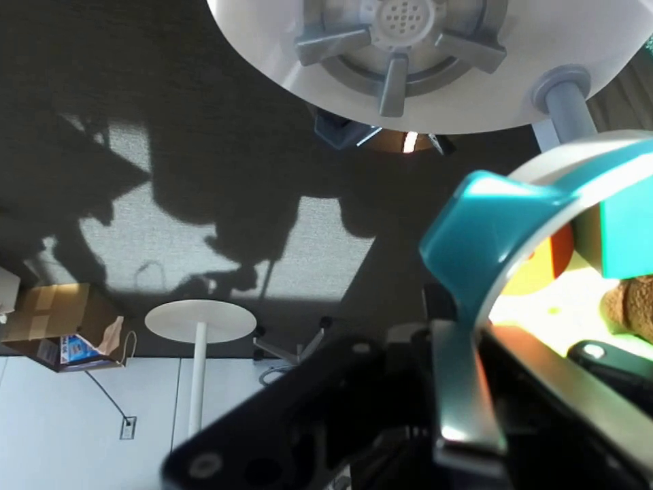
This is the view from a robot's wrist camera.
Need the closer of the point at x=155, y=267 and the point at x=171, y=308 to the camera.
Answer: the point at x=155, y=267
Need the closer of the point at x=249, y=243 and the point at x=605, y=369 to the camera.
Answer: the point at x=605, y=369
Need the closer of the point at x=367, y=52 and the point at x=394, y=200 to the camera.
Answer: the point at x=367, y=52
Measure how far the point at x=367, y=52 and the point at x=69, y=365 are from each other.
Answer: around 268 cm
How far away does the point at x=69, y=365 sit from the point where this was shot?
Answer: around 256 cm
